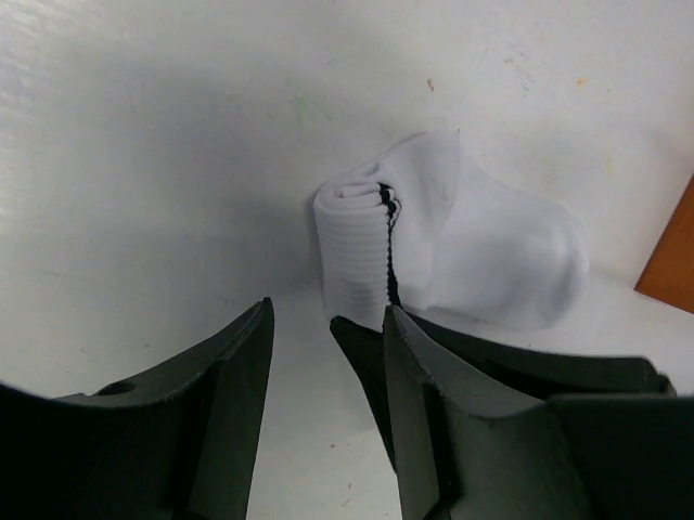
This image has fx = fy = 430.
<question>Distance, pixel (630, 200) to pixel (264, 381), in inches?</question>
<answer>Roughly 12.2 inches.</answer>
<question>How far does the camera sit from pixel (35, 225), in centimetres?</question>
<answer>Its depth is about 13.8 centimetres.</answer>
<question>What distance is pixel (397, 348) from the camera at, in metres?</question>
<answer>0.113 metres.</answer>
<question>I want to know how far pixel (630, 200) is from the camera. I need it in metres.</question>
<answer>It's about 0.313 metres away.</answer>
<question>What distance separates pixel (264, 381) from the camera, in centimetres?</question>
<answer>Maybe 13.2 centimetres.</answer>
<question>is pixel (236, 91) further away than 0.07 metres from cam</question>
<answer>Yes.</answer>
